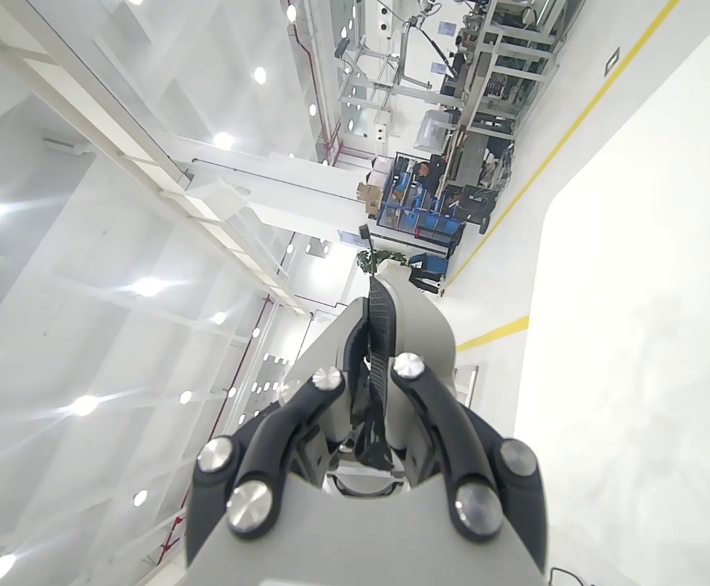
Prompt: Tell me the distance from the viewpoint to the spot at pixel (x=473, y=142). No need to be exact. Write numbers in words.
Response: three hundred seventy-four centimetres

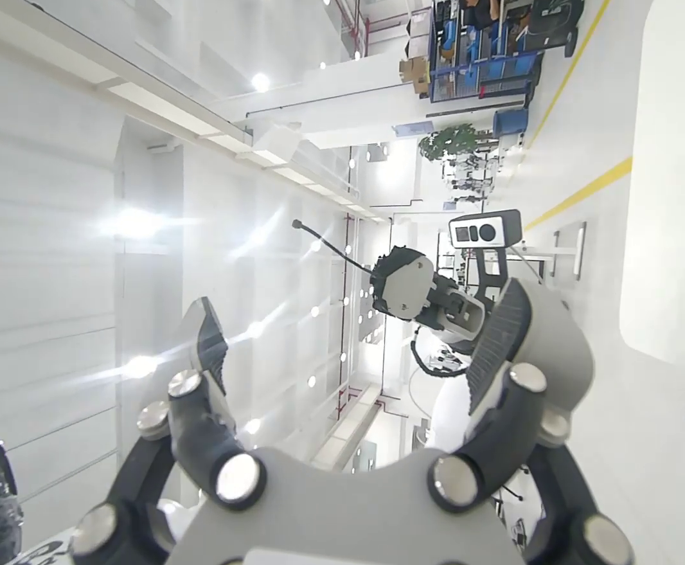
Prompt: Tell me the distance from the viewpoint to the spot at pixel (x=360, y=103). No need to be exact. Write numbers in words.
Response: four hundred forty-five centimetres

